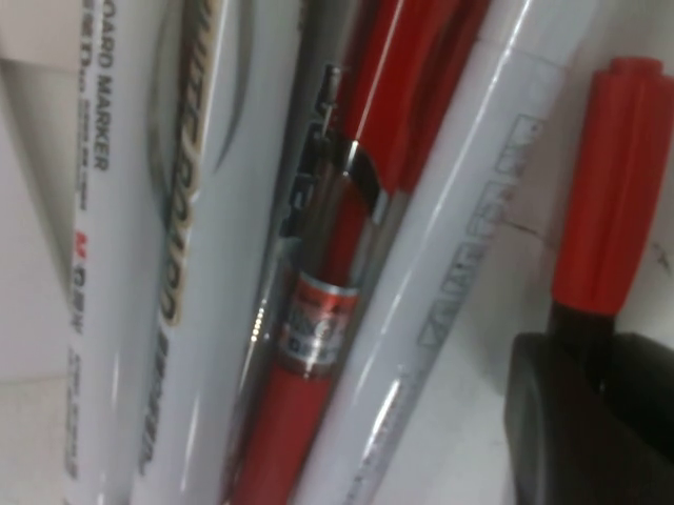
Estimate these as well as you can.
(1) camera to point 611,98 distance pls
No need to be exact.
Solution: Approximately 100 mm.
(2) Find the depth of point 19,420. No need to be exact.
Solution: Approximately 139 mm.
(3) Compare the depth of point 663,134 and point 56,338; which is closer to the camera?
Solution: Point 663,134.
